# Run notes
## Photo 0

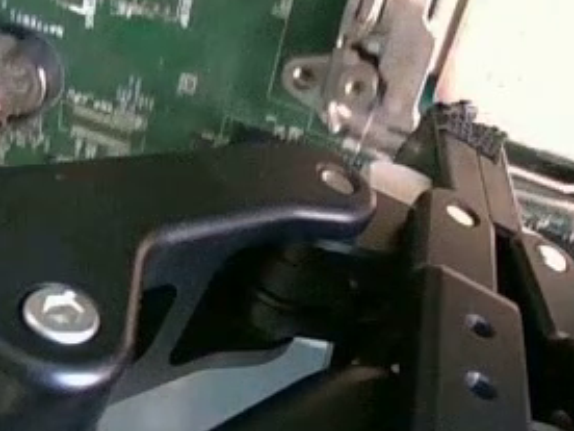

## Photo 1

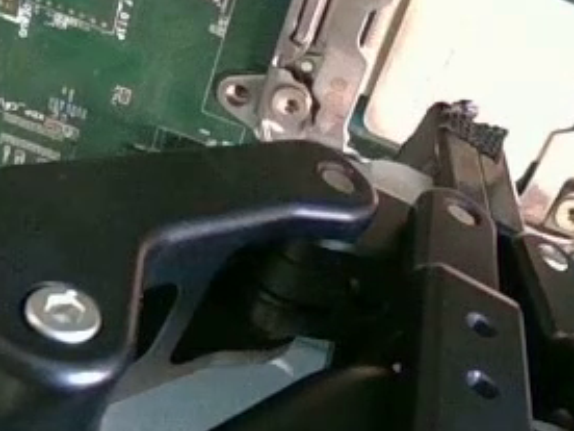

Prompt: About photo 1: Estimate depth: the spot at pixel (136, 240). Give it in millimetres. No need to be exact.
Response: around 88 mm

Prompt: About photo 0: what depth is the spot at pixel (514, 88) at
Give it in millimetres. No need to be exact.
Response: around 162 mm

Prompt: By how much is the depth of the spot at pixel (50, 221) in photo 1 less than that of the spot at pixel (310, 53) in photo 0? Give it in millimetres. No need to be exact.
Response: 95 mm

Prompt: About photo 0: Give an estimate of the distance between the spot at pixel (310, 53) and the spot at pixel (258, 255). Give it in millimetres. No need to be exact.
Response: around 82 mm

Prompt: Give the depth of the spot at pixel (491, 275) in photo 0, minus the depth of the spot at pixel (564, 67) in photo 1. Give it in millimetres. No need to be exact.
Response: -58 mm

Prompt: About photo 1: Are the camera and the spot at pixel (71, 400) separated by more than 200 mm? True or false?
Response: false

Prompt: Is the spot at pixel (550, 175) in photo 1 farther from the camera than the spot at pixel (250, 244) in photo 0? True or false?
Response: true

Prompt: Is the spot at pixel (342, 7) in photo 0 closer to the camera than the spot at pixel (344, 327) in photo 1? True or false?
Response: false

